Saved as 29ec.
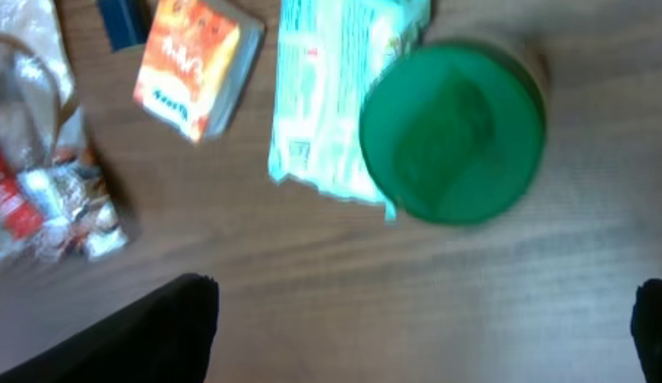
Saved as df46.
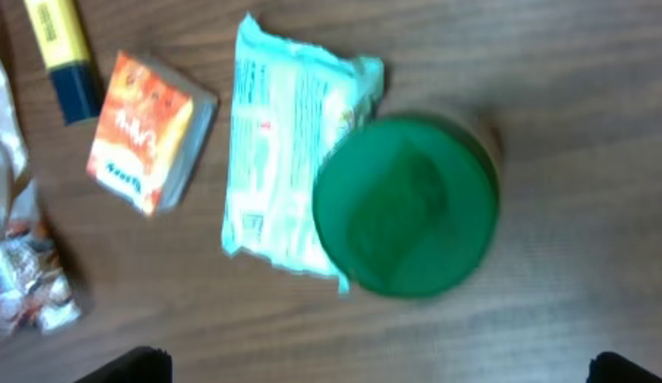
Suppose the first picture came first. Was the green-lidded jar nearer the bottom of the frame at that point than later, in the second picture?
No
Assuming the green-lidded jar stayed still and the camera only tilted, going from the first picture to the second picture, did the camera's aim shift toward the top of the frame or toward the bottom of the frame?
Toward the top of the frame
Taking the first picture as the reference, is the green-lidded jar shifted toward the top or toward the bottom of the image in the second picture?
Toward the bottom
